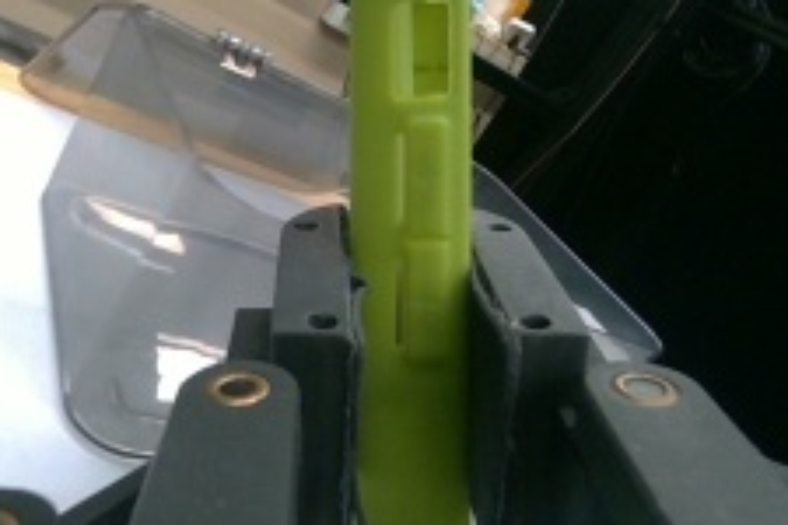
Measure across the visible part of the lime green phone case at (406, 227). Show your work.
Physical span ~ 1.4 cm
Opposite edges: (355, 227), (467, 227)
Span in the image = 467 - 355 = 112 px
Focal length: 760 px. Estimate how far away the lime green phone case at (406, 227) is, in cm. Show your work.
Depth = focal length * physical span / span in the image = 760 * 1.4 / 112 = 9.5 cm
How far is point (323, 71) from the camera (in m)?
1.664
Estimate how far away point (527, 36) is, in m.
1.805
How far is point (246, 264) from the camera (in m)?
0.215
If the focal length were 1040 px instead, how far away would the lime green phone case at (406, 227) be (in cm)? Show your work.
Depth = focal length * physical span / span in the image = 1040 * 1.4 / 112 = 13.0 cm
